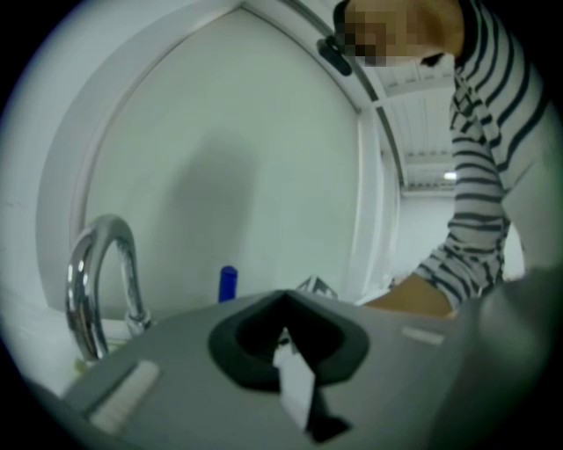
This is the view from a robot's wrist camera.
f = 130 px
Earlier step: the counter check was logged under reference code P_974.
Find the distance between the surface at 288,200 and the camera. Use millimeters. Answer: 561 mm.
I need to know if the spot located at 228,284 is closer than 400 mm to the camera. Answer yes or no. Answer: Yes.
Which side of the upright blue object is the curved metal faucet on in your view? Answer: The curved metal faucet is to the left of the upright blue object.
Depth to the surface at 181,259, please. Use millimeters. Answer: 317 mm.
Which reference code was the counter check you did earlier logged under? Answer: The counter check was logged under reference code P_974.
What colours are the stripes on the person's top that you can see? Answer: Dark and white
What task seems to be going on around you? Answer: Someone seems to be working with items at a counter by a faucet, though the exact task isn't clear.
